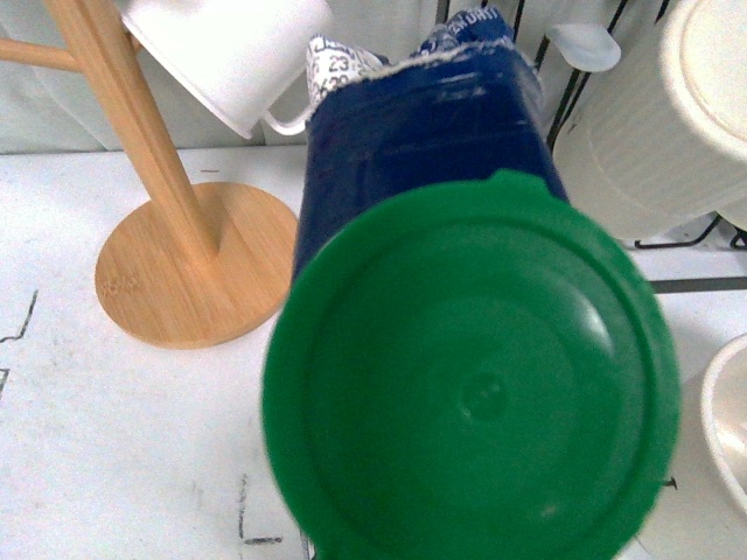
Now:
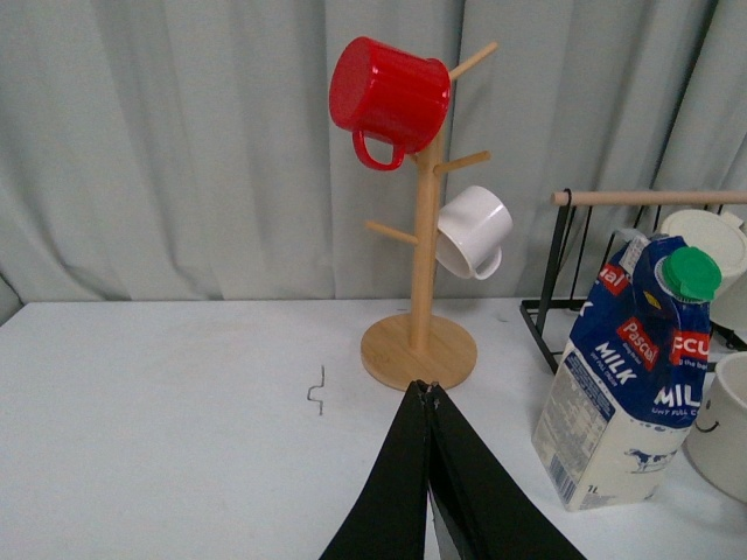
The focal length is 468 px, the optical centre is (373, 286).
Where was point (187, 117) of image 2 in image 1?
out of view
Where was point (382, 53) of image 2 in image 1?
out of view
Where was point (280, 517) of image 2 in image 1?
out of view
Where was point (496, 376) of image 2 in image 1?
hidden
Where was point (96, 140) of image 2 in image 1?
out of view
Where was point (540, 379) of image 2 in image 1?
hidden
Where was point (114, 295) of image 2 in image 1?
out of view
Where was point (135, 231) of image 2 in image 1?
out of view
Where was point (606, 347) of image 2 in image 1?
hidden
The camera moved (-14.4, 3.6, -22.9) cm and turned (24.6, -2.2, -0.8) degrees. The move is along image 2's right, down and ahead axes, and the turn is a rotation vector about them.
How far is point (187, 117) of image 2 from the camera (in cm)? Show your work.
Same point in image 1: out of view, so can't triangulate
Depth by eye ≈ 44.2 cm
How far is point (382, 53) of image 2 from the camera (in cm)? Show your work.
Same point in image 1: out of view, so can't triangulate
Depth by eye ≈ 31.4 cm
